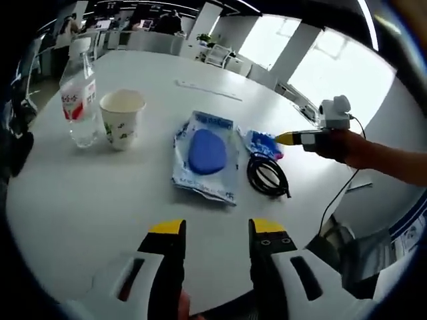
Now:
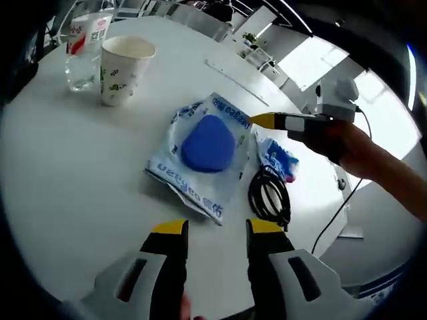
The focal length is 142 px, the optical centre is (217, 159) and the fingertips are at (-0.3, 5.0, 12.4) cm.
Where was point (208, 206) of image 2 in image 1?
[223, 195]
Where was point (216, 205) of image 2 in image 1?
[228, 192]
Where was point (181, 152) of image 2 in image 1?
[189, 165]
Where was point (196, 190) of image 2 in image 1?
[210, 187]
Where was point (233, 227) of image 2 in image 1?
[245, 205]
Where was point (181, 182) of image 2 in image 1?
[199, 185]
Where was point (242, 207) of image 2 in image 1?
[246, 188]
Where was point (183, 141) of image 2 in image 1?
[187, 156]
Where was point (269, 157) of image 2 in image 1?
[255, 145]
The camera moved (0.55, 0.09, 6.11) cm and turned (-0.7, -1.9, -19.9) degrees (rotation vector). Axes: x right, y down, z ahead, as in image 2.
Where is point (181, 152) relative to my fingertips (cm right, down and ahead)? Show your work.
Match in image 1: (189, 165)
Lens distortion: small
With the camera's turn undone = (189, 165) rotated by (0.7, 1.9, 19.9) degrees = (194, 154)
Parallax in x = 194 - 181 = 13 px
Pixels from centre = 194 - 217 = -23 px
Depth = (focal length × move right - pixels from centre × move ahead) / parallax = (142 × 0.55 - (-23) × 6.11) / 13 = (78.1 - (-140.53)) / 13 = 218.63 / 13 = 16.8 cm
Right of the camera ≈ -4.5 cm
Down from the camera ≈ -0.8 cm
Offset = (right, down, depth) - fingertips = (-4.5, -0.8, 16.8) - (-0.3, 5.0, 12.4) = (-4.2, -5.8, 4.4) cm
Between the fingers? no
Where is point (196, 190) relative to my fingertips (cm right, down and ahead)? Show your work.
Match in image 1: (210, 187)
Lens distortion: small
With the camera's turn undone = (210, 187) rotated by (0.7, 1.9, 19.9) degrees = (206, 182)
Parallax in x = 206 - 196 = 10 px
Pixels from centre = 206 - 217 = -11 px
Depth = (focal length × move right - pixels from centre × move ahead) / parallax = (142 × 0.55 - (-11) × 6.11) / 10 = (78.1 - (-67.21)) / 10 = 145.31 / 10 = 14.5 cm
Right of the camera = (x - centre x) × depth / focal length = (196 - 217) × 14.5 / 142 = -2.1 cm
Down from the camera = (y - centre y) × depth / focal length = (190 - 159) × 14.5 / 142 = 3.2 cm
Offset = (right, down, depth) - fingertips = (-2.1, 3.2, 14.5) - (-0.3, 5.0, 12.4) = (-1.8, -1.8, 2.1) cm
Between the fingers? no
